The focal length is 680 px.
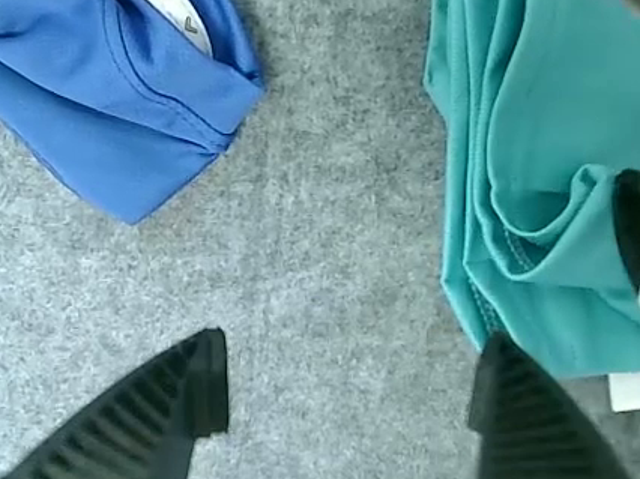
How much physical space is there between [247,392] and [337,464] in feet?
0.133

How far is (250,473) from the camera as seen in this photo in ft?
0.777

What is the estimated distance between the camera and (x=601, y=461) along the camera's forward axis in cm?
9.7

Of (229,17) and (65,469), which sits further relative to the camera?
(229,17)

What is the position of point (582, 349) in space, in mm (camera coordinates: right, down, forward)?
(77, 33, 209)

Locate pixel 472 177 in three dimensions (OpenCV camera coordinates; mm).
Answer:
(43, -17, 197)

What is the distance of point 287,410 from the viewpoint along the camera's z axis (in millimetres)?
232

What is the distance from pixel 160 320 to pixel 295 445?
64 millimetres

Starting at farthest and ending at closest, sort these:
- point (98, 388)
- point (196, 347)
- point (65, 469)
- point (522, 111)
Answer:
point (98, 388), point (522, 111), point (196, 347), point (65, 469)

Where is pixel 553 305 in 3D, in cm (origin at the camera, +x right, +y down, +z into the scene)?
(6.9, 2.0, 20.8)

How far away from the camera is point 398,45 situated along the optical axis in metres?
0.207

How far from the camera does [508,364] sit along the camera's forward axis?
0.122m

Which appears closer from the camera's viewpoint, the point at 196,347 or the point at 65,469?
the point at 65,469

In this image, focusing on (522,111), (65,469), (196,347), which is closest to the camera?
(65,469)

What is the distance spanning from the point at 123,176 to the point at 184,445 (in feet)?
0.365

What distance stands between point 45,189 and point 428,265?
12.6cm

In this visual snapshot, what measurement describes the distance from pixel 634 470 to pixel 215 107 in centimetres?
19.4

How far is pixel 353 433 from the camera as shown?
234mm

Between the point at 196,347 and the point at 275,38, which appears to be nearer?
the point at 196,347

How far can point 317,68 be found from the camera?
208 mm

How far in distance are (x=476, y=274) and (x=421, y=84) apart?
6.0 cm

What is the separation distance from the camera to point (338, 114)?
21.2cm

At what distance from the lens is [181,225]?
8.57 inches
